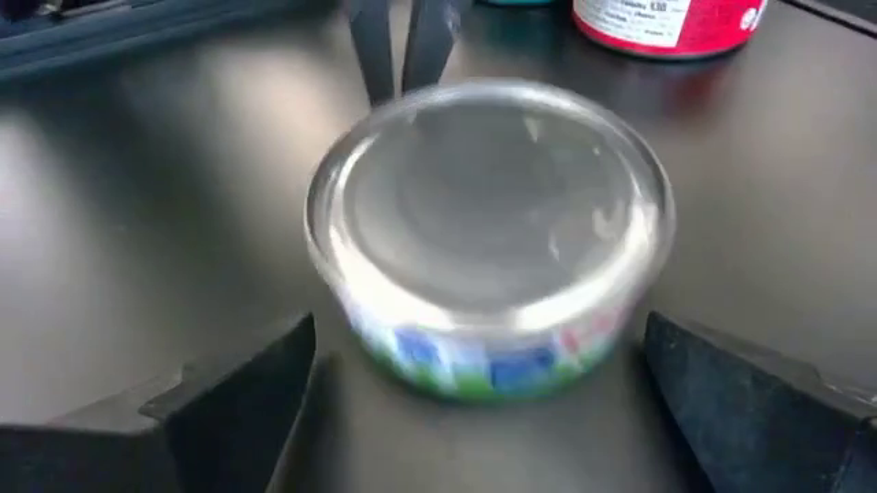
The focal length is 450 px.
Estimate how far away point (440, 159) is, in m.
0.121
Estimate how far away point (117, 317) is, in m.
0.126
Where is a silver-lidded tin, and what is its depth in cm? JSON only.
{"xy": [491, 218], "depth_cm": 10.9}
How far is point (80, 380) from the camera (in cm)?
11.4
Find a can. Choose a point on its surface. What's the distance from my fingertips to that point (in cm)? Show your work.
Where the fingertips would meet: at (483, 328), depth: about 11.0 cm
Can: at (647, 28), depth: about 18.8 cm
Forward = object depth - fingertip depth = 18.8 - 11.0 = 7.8 cm
Right of the fingertips: about 7.8 cm
Down from the fingertips: about -11.4 cm
Straight-line distance = sqrt(forward^2 + right^2 + down^2) = sqrt(7.8^2 + 7.8^2 + (-11.4)^2) = 15.9 cm
